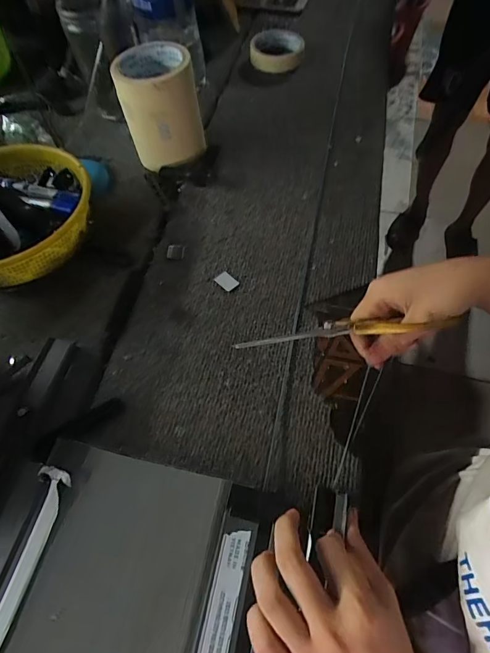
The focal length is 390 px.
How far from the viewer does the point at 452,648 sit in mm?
304

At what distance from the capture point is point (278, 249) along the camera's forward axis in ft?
1.51

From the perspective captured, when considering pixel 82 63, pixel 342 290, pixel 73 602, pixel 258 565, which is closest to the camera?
pixel 258 565

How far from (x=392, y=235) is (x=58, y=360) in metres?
1.56

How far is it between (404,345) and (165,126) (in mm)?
379

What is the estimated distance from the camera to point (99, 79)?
1.842 ft

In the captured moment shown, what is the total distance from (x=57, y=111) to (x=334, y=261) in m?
0.52

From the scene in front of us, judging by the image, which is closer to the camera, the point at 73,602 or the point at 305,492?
the point at 73,602

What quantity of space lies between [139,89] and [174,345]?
29.5 cm

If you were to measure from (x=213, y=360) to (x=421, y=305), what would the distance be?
197 millimetres

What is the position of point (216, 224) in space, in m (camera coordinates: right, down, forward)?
(-0.035, -0.125, 0.477)

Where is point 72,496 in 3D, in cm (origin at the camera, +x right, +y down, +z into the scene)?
(-13.6, 13.4, 30.5)

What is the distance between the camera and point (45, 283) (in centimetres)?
45.3

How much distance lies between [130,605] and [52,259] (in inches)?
13.00

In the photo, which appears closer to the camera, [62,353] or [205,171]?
[62,353]

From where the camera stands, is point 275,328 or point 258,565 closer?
point 258,565

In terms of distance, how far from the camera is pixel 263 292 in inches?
16.93

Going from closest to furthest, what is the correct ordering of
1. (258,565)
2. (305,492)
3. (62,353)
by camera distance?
(258,565) < (305,492) < (62,353)

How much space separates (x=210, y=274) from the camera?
444 millimetres

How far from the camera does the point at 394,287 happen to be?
332 millimetres

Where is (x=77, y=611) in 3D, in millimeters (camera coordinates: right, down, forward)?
(-118, 201, 274)

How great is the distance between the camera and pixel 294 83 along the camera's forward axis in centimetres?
64.2

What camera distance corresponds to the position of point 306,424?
35.6 centimetres
